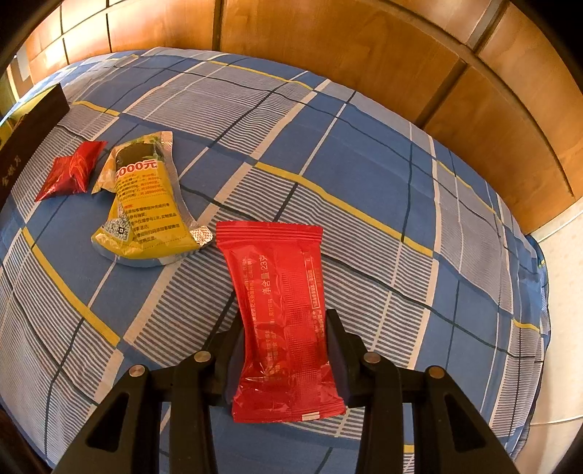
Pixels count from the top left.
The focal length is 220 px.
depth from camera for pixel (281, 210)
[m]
0.148m

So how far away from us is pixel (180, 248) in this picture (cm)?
11.2cm

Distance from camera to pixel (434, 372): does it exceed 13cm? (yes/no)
no

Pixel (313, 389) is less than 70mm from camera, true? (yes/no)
no

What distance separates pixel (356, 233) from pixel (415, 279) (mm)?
59mm

